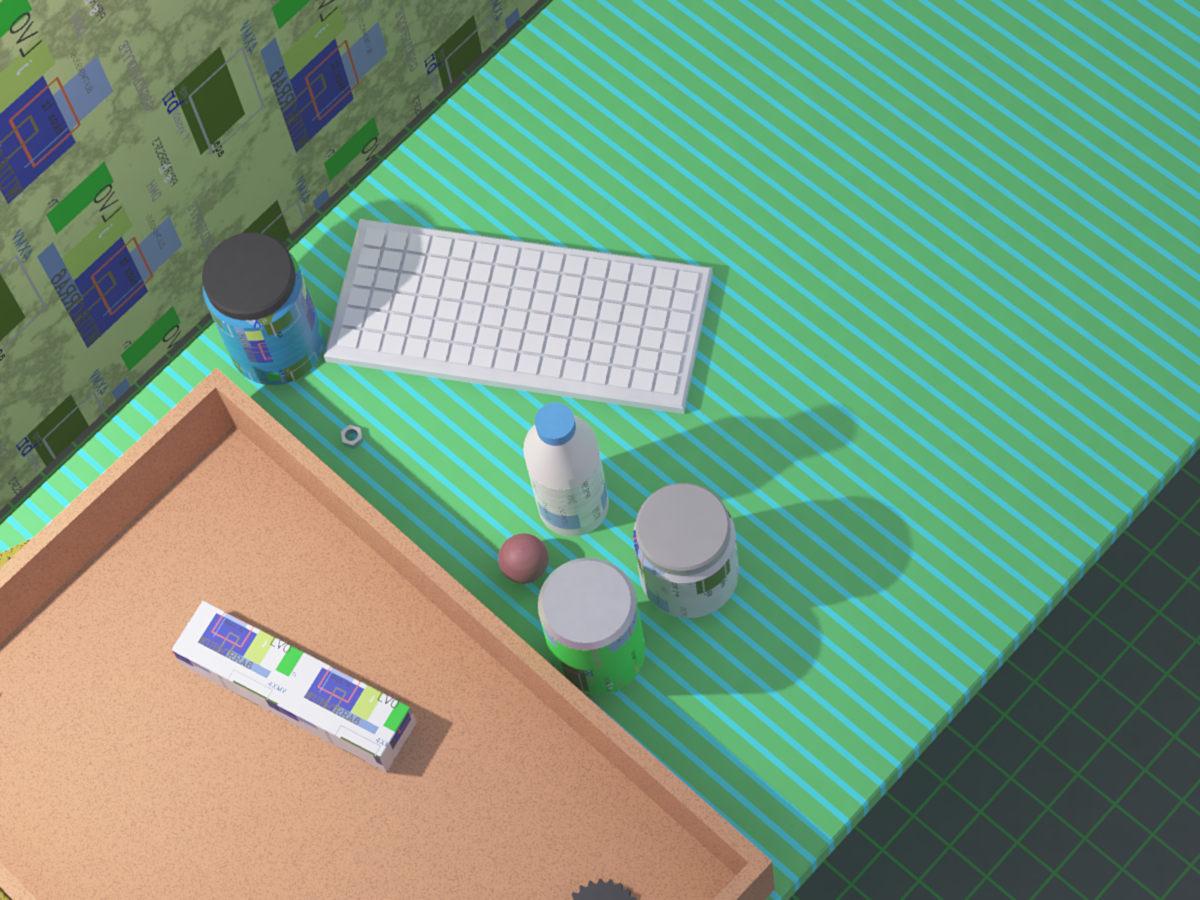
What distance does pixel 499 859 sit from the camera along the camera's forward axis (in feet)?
7.089

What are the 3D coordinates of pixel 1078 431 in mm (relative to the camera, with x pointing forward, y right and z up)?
(2273, 382, 15)

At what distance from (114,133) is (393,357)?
1.714ft

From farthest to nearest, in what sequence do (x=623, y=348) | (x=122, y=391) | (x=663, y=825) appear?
(x=122, y=391) > (x=623, y=348) > (x=663, y=825)

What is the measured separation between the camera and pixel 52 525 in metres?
2.226

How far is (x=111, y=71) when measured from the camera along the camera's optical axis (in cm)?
263.5

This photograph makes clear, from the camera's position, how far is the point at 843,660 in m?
2.209

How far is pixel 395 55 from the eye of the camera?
9.921 ft

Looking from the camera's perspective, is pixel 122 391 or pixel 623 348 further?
pixel 122 391

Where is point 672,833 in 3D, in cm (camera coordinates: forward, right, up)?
(215.8, 5.5, -29.1)

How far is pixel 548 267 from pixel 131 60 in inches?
21.09

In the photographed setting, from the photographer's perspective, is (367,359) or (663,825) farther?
(367,359)

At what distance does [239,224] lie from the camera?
299.5 centimetres

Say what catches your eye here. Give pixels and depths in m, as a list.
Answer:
- can (592,625): 2.120 m
- jar (262,308): 2.231 m

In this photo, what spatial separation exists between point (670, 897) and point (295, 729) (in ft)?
1.060

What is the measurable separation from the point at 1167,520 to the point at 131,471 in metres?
1.134

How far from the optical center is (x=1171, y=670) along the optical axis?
2811mm

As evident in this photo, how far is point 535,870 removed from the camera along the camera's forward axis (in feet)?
7.070
